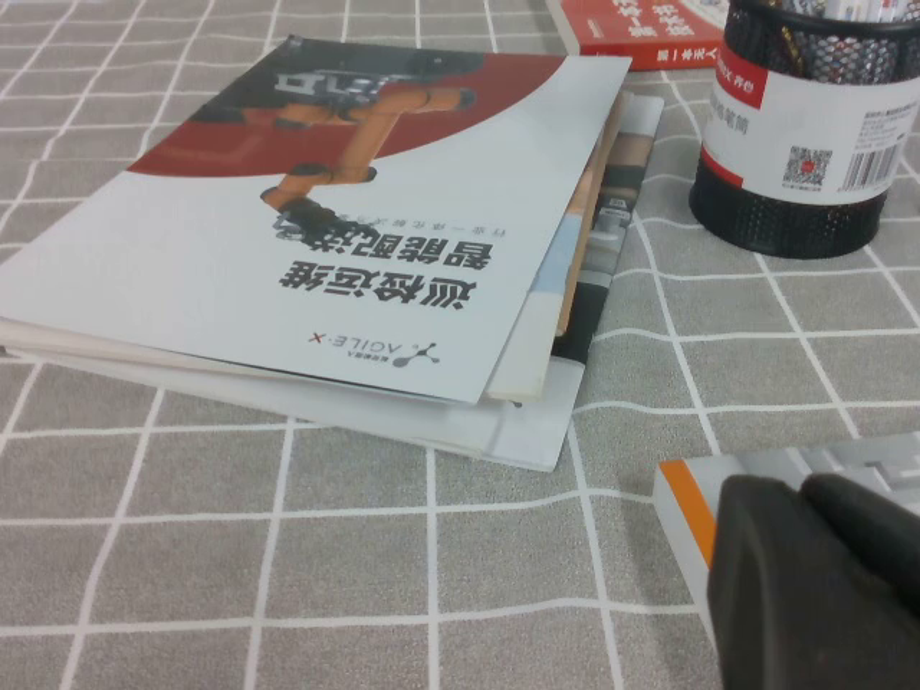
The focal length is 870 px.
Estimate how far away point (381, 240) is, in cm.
36.2
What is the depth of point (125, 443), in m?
0.300
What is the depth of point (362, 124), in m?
0.451
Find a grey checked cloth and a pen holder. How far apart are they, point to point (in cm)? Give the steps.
Grey checked cloth: at (193, 542), depth ≈ 26.8 cm
Pen holder: at (815, 97), depth ≈ 33.1 cm
Difference in the image plane ≈ 26.6 cm
Depth difference = 33.1 − 26.8 = 6.3 cm
Straight-line distance = √(difference in the image plane² + depth difference²) = √(26.6² + 6.3²) = 27.3 cm
